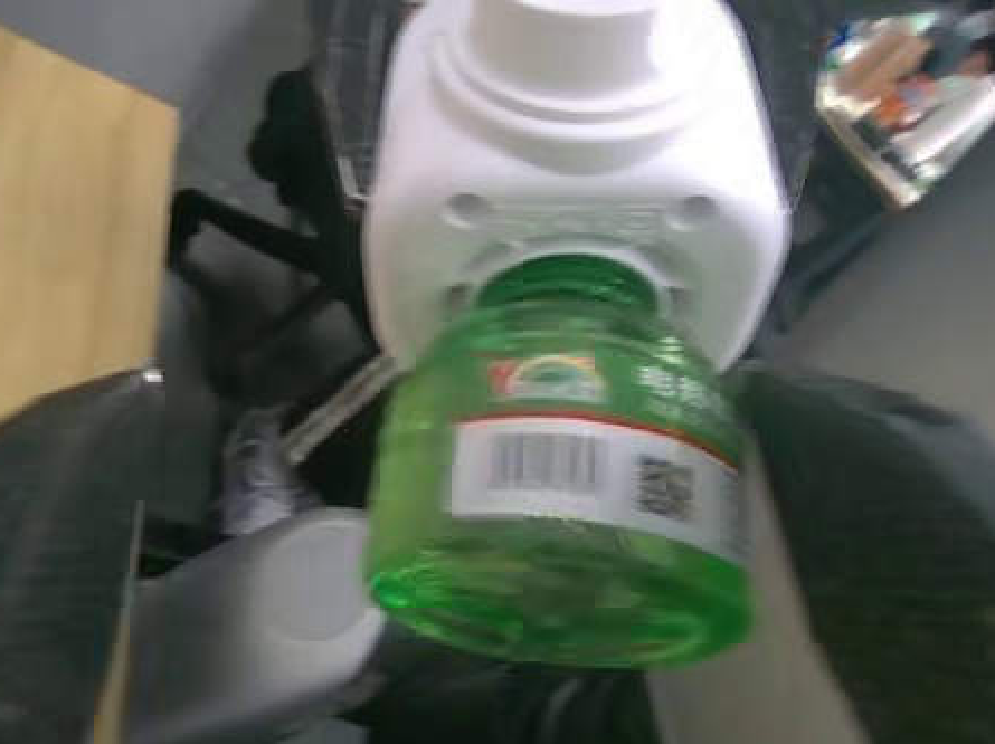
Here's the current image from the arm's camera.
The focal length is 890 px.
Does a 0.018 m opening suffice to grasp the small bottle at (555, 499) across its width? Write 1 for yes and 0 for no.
0
